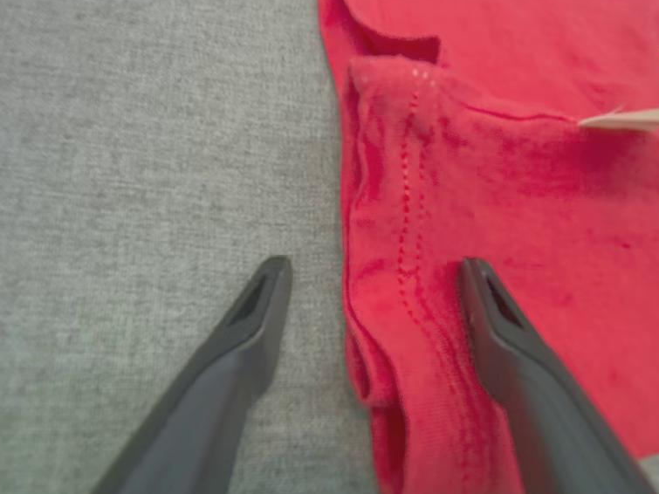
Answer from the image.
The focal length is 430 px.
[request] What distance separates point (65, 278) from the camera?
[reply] 86 mm
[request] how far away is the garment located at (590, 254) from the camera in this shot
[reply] 112 mm
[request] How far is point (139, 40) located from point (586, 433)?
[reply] 131 mm
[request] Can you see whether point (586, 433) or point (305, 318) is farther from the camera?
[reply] point (305, 318)
